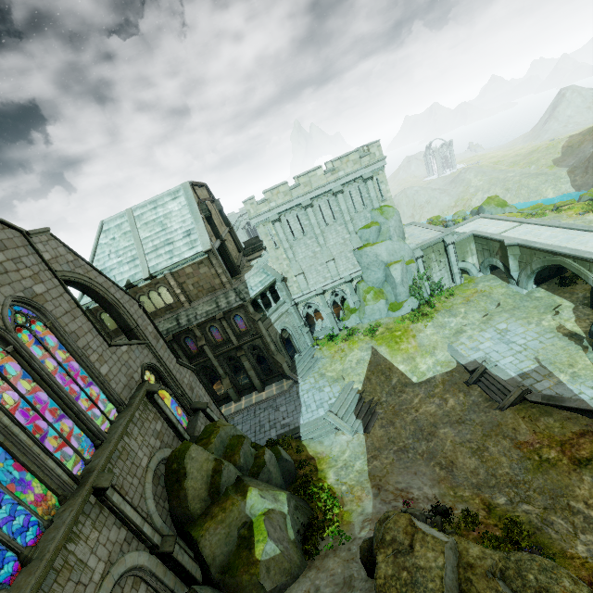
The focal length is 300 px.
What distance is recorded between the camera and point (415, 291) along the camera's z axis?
29.8 meters

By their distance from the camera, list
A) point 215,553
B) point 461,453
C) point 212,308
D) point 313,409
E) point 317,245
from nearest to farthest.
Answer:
1. point 215,553
2. point 461,453
3. point 313,409
4. point 212,308
5. point 317,245

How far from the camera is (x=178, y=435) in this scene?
57.9 feet

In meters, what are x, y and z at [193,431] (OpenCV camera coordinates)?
(-6.69, 8.73, 19.20)

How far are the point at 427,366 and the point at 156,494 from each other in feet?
68.0

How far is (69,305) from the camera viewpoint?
14.4 m

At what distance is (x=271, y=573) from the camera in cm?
1232

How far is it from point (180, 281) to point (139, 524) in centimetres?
1867

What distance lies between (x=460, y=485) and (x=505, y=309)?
645 inches

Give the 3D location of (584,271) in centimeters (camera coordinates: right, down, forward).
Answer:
(2032, -180, 2094)

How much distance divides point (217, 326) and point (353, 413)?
14141mm

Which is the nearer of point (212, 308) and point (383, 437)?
point (383, 437)

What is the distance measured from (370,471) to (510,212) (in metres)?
44.7

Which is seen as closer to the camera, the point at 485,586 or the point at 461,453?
the point at 485,586

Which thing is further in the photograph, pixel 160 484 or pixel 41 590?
pixel 160 484

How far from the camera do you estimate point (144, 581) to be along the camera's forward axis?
11.9m

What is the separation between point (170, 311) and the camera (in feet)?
91.0

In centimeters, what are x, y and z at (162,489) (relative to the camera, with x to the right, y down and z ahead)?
(-677, 977, 1500)

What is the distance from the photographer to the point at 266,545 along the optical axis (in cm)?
1282

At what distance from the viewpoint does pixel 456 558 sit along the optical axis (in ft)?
29.8

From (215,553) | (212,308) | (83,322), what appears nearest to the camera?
(215,553)

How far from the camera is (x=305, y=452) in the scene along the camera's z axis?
71.8ft

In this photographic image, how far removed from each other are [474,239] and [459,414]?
64.1ft
